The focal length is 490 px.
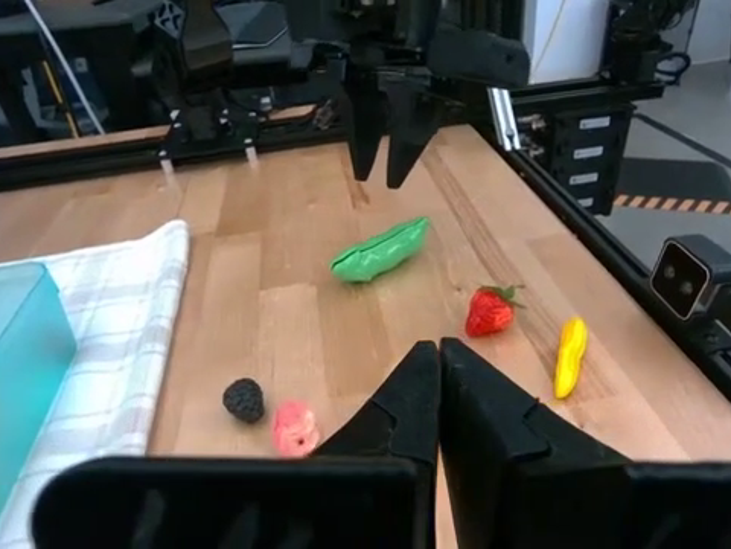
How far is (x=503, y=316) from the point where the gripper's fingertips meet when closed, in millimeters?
234

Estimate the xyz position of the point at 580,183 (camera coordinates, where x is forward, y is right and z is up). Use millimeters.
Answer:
(736, 330, 138)

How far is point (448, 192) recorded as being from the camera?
527 millimetres

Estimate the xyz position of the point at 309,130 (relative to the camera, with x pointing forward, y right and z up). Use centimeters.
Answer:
(65.9, -7.2, 19.0)

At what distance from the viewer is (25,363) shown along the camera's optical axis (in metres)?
0.301

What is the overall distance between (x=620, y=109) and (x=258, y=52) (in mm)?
592

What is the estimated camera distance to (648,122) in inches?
111.93

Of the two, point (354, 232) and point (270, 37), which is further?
point (270, 37)

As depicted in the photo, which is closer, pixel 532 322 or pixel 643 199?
pixel 532 322

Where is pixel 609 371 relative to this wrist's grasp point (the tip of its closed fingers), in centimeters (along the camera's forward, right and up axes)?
(19.8, 14.1, -4.2)

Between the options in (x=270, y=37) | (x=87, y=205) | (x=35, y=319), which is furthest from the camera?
(x=270, y=37)

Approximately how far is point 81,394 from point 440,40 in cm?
32.1

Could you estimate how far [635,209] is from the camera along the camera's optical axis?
2.035 meters

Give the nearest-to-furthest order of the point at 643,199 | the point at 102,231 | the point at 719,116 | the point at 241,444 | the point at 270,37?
the point at 241,444 → the point at 102,231 → the point at 270,37 → the point at 643,199 → the point at 719,116

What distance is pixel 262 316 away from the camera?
38.8 cm

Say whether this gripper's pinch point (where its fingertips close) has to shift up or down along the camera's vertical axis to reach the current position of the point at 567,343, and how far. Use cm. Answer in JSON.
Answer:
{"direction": "down", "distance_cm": 2.4}

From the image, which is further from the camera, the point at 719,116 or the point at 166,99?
the point at 719,116

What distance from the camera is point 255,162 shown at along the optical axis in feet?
2.102

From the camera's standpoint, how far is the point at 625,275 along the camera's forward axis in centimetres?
37.5

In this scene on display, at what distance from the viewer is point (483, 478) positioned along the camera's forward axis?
6.8 centimetres

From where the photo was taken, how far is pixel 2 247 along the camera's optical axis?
523 mm

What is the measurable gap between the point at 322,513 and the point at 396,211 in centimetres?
47.5

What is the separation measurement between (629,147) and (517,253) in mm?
2587

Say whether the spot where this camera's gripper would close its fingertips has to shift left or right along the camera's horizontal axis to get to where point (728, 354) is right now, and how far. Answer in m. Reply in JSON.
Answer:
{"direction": "right", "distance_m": 0.213}

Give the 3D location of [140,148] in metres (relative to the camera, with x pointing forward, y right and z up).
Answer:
(0.669, -0.296, 0.166)

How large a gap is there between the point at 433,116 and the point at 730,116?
3373mm

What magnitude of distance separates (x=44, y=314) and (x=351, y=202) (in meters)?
0.295
